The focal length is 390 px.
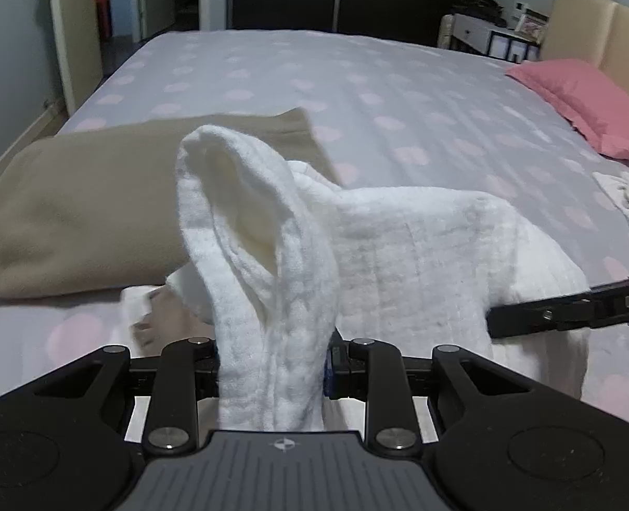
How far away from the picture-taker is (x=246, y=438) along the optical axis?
6.1 centimetres

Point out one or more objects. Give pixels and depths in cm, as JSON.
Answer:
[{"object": "bed", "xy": [334, 77], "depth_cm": 100.4}, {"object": "white cloth", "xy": [412, 243], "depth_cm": 15.4}, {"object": "pink pillow", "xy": [594, 108], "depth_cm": 101.8}]

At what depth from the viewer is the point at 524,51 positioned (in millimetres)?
1659

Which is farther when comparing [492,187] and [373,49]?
[373,49]

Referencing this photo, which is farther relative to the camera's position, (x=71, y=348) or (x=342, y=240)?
(x=71, y=348)

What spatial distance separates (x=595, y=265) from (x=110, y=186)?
0.760 m

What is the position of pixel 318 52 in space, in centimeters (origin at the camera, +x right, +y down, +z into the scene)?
(2.2, -67.7, 118.4)

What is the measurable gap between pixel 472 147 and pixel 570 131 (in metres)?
0.570

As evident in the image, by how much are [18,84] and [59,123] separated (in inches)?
17.46

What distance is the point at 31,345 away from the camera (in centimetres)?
34.5

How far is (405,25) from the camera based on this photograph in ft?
7.150

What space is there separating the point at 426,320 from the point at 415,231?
3.6 cm

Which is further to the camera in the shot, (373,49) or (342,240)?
(373,49)

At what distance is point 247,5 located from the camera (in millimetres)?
2007

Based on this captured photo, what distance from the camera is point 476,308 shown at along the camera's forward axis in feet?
0.529

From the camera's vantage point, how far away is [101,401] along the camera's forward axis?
0.067 meters

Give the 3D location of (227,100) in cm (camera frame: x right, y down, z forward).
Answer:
(-19.7, -35.2, 82.6)

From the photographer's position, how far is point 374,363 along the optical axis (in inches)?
3.58
